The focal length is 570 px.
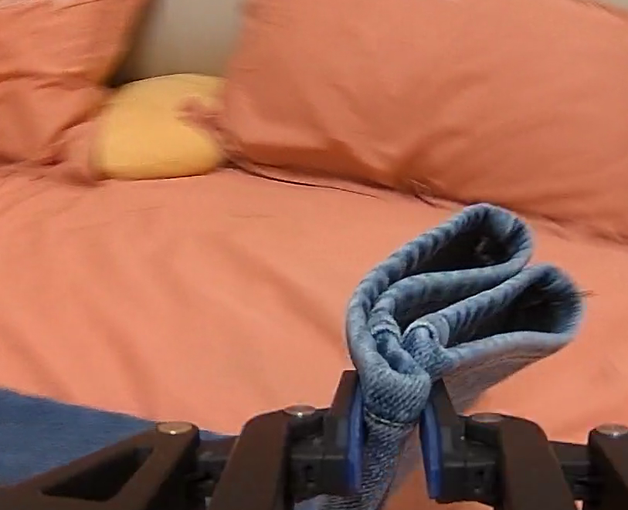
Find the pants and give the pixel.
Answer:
(463, 302)

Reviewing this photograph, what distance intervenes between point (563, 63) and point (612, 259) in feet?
0.914

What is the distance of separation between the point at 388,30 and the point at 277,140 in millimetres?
213

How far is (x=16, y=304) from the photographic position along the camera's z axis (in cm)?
55.4

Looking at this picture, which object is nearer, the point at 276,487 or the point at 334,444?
the point at 276,487

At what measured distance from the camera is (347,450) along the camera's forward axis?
0.092m

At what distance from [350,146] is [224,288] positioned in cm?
27.8

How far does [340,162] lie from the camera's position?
2.511 ft

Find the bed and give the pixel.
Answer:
(157,322)

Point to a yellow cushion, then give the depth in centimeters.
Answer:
(154,140), 79.9 centimeters

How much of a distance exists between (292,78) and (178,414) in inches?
19.22

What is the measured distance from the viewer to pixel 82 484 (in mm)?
75

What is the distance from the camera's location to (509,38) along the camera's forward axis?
0.714 m

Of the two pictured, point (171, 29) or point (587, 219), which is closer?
point (587, 219)

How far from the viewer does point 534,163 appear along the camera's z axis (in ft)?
2.296

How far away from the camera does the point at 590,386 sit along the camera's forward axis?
0.466m

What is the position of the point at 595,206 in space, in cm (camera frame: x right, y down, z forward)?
(37.1, -6.5, 69.2)

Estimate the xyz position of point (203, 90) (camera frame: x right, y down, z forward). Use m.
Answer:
(-0.180, -0.258, 0.876)

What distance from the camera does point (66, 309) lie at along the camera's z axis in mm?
551
